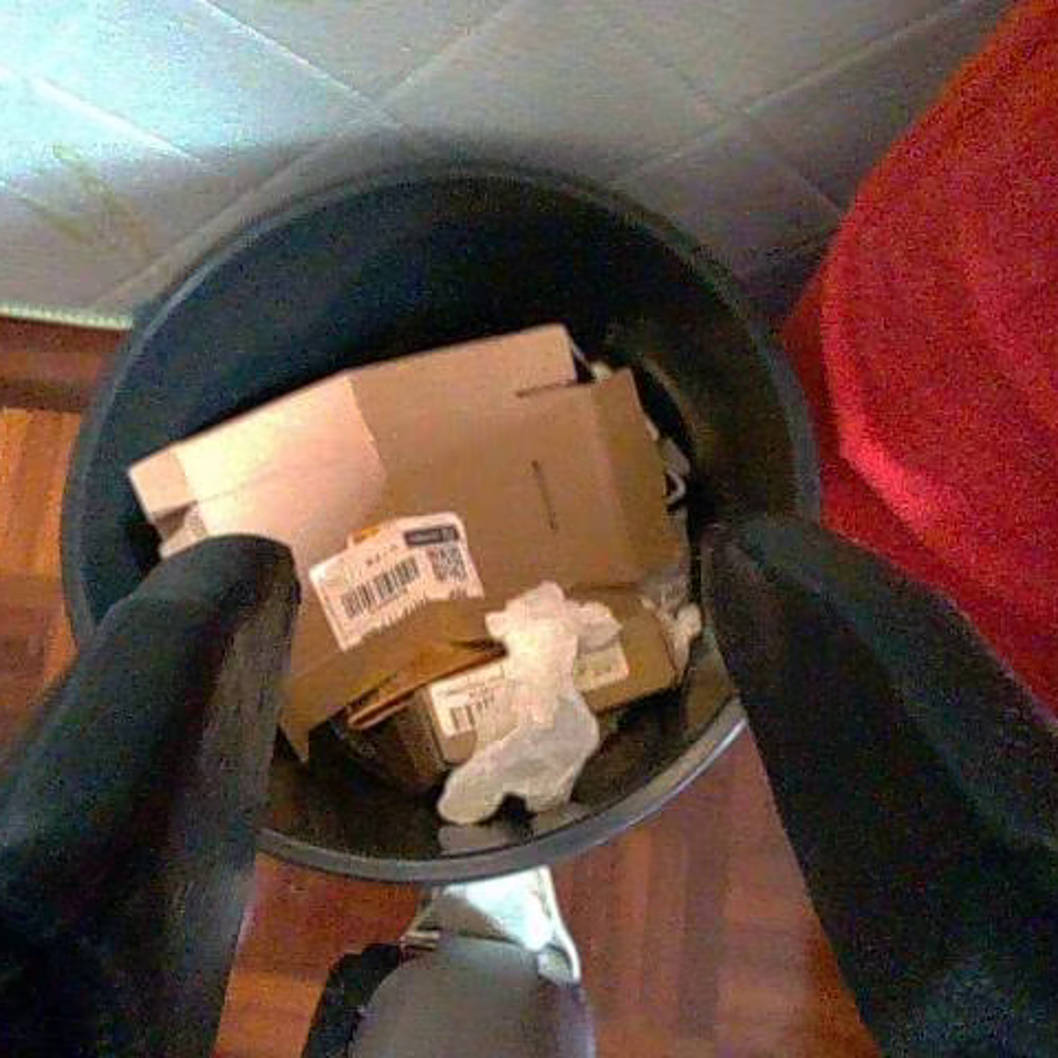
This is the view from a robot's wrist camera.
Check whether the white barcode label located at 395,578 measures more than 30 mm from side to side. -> yes
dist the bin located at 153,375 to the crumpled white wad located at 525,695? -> approx. 224 mm
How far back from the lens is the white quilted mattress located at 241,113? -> approx. 383 mm
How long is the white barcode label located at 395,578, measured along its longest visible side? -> approx. 78 mm
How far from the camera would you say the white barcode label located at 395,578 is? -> approx. 441 mm
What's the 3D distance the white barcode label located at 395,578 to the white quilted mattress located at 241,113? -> approx. 222 mm
